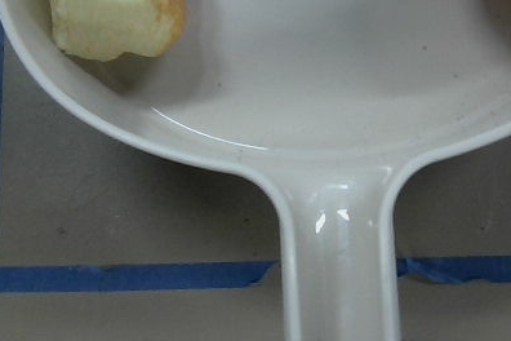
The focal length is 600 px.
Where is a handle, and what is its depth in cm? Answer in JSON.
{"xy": [336, 217], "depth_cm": 16.2}
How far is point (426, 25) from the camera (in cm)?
23.2
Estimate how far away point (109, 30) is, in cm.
20.9
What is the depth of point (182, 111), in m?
0.231
